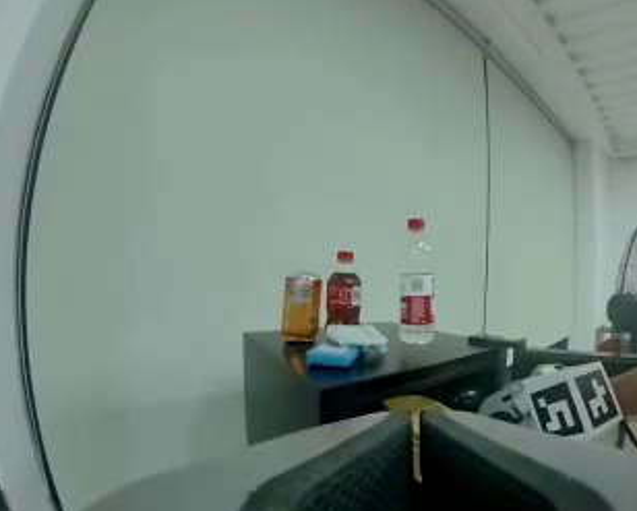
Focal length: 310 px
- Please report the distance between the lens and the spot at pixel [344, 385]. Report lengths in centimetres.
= 34.2
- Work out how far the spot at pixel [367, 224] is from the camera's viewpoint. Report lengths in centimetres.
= 107.0
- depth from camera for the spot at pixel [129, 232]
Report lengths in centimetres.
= 75.1
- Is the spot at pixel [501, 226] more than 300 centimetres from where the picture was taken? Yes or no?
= No.
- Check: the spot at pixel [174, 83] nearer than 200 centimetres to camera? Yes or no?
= Yes.
